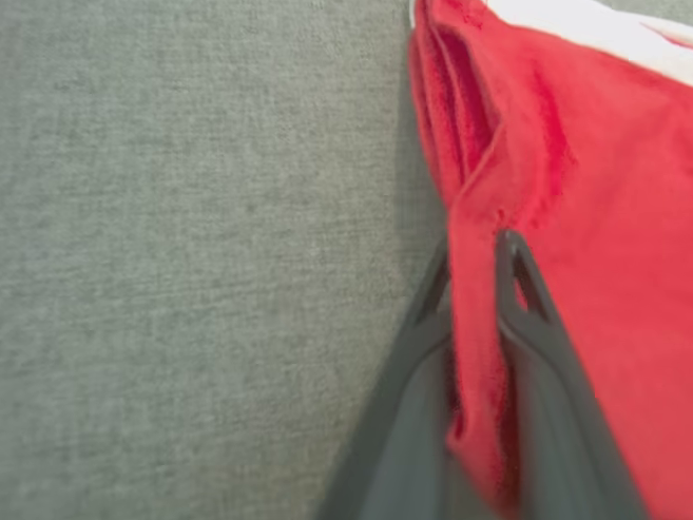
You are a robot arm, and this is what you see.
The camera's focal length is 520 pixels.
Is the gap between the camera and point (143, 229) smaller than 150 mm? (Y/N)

Y

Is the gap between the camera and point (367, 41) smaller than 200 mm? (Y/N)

Y

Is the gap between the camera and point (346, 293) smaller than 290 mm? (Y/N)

Y

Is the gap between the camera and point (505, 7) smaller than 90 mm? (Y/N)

N

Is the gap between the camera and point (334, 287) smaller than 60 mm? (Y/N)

N

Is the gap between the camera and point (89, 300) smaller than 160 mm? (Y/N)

Y

